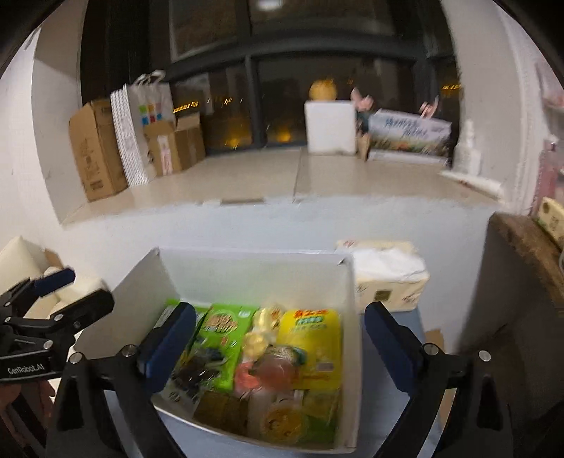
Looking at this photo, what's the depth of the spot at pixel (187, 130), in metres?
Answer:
Around 0.704 m.
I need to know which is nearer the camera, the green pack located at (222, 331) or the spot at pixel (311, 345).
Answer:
The closer one is the spot at pixel (311, 345).
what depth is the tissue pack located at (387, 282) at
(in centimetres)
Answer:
Roughly 25.7 cm.
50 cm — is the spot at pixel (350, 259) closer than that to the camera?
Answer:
Yes
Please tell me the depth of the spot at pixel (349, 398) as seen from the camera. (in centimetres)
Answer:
13.3 cm from the camera.
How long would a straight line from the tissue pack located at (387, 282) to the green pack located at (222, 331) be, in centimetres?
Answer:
They're about 23.6 cm apart.
